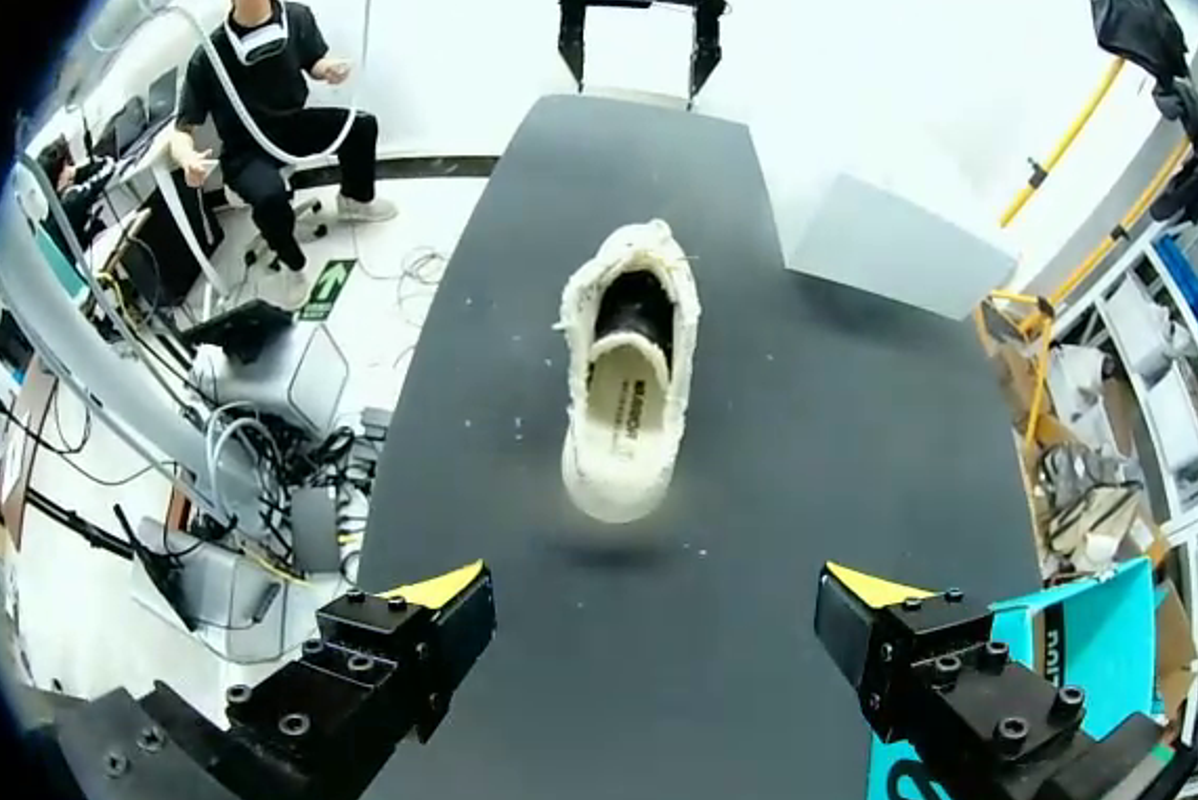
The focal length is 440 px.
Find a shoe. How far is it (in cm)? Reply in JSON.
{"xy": [630, 299], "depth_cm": 32.5}
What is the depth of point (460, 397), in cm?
32.7
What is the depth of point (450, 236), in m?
1.389
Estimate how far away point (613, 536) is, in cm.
30.3
